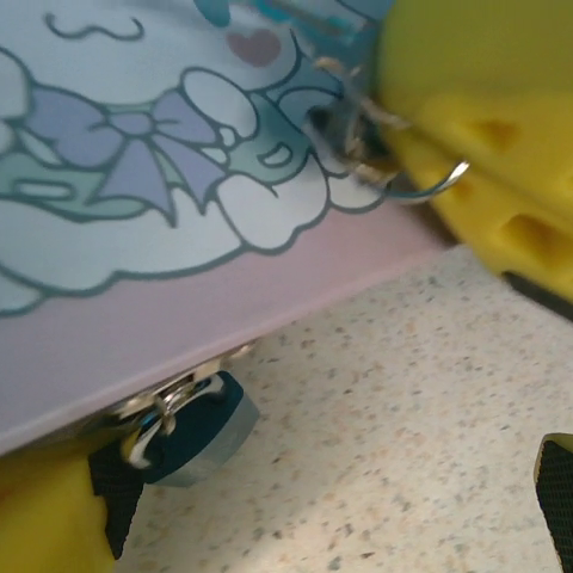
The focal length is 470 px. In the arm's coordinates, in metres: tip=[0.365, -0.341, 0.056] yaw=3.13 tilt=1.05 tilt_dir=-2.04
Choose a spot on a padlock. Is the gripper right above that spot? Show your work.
Padlock: pixel (193, 424)
Going straight down, the gripper lands at: (241, 464)
Gap right in the image ≈ -0.024 m
Gap up in the image ≈ 0.006 m
Image right, in the arm's axes = (cos(yaw), sin(yaw)) = (cos(3.13), sin(3.13)) = (-1.000, 0.012)
Image up, in the arm's axes = (-sin(yaw), cos(yaw)) = (-0.012, -1.000)
Move = gap right * image right + gap up * image up = -0.024 * (-1.000, 0.012) + 0.006 * (-0.012, -1.000) = (0.024, -0.006) m
Target = tip + move = (0.365, -0.341) + (0.024, -0.006) = (0.389, -0.347) m
Length of the move = sqrt(0.024^2 + (-0.006)^2) = 0.025 m
Lined up (within 0.02 m)? 0.025 >= 0.02, so no
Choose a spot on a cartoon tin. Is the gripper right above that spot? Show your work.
Cartoon tin: pixel (127, 179)
Going straight down, the gripper lands at: (241, 464)
Gap right in the image ≈ -0.053 m
Gap up in the image ≈ 0.024 m
Image right, in the arm's axes = (cos(yaw), sin(yaw)) = (cos(3.13), sin(3.13)) = (-1.000, 0.012)
Image up, in the arm's axes = (-sin(yaw), cos(yaw)) = (-0.012, -1.000)
Move = gap right * image right + gap up * image up = -0.053 * (-1.000, 0.012) + 0.024 * (-0.012, -1.000) = (0.053, -0.025) m
Target = tip + move = (0.365, -0.341) + (0.053, -0.025) = (0.418, -0.366) m
Length of the move = sqrt(0.053^2 + (-0.025)^2) = 0.059 m
Lined up (within 0.02 m)? 0.059 >= 0.02, so no
